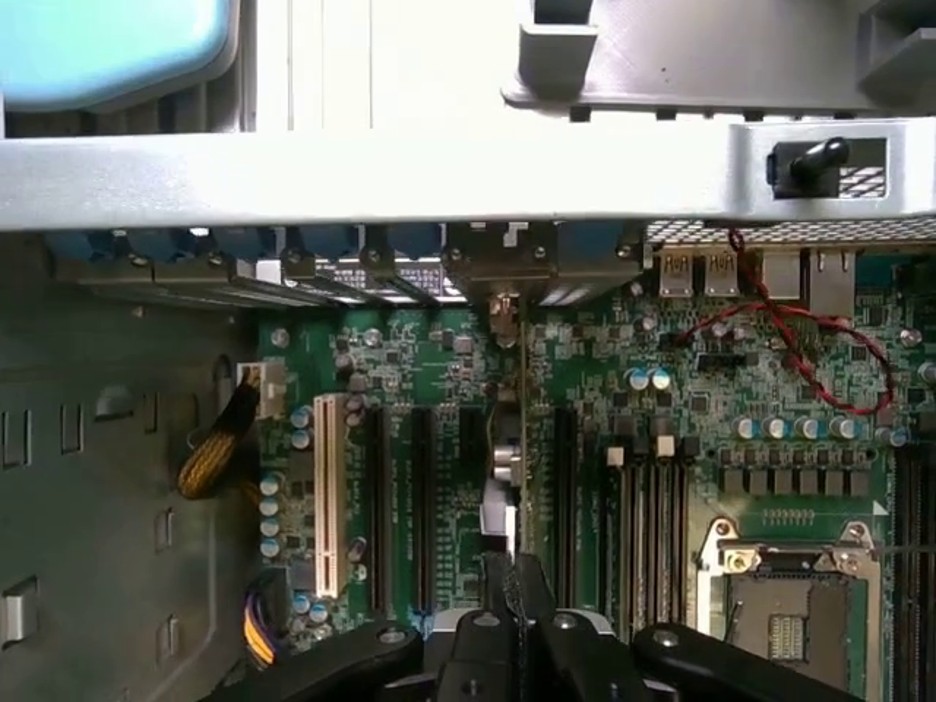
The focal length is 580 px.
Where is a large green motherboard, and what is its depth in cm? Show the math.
Location: (664, 446)
Edges: (277, 478), (901, 478)
Size in the image = 901 - 277 = 624 px
Real size ≈ 27.0 cm
Distance from the camera = focal length * real size / size in the image = 580 * 27.0 / 624 = 25.1 cm
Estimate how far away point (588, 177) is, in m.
0.10
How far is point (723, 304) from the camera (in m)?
0.24
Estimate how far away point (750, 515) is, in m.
0.25
